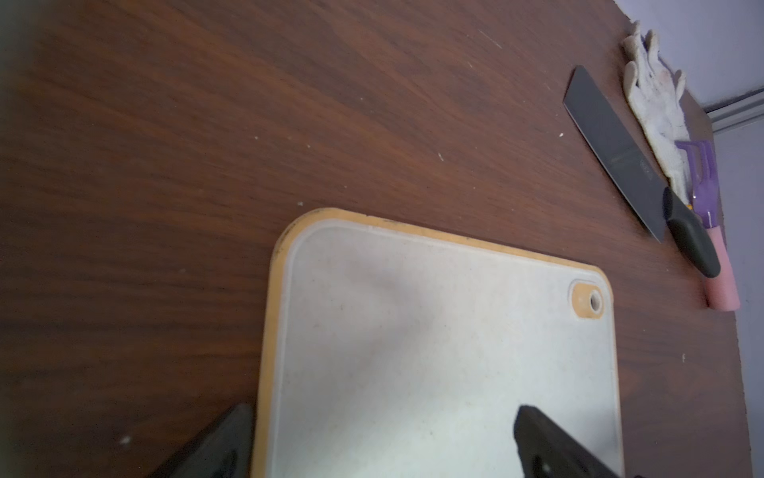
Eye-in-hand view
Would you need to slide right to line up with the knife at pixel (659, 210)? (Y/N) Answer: Y
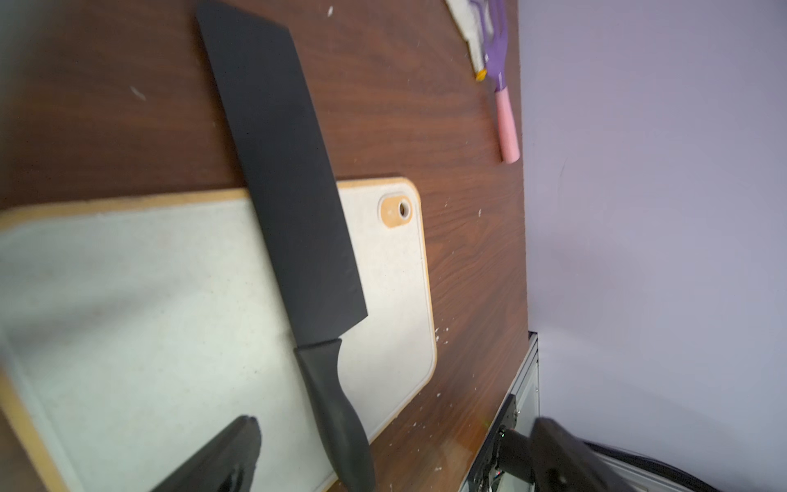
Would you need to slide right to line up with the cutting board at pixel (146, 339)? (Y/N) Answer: N
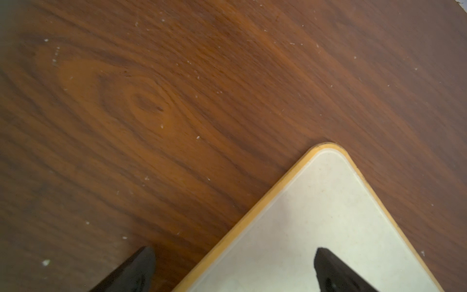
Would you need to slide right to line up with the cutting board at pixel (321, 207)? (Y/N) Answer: Y
